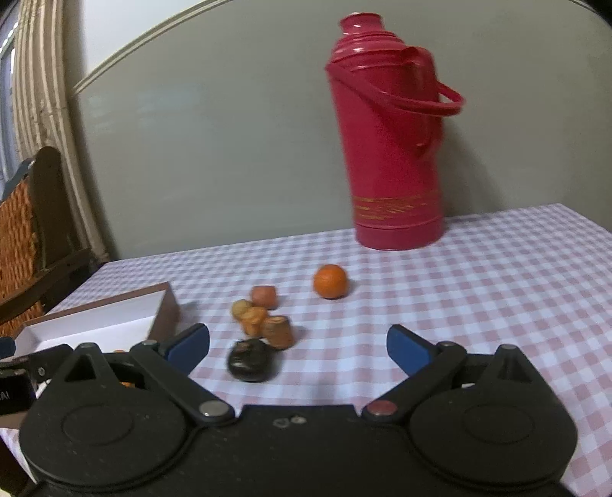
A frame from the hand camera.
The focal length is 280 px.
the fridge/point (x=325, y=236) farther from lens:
not in frame
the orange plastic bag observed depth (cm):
can't see any orange plastic bag
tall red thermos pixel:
(x=386, y=153)
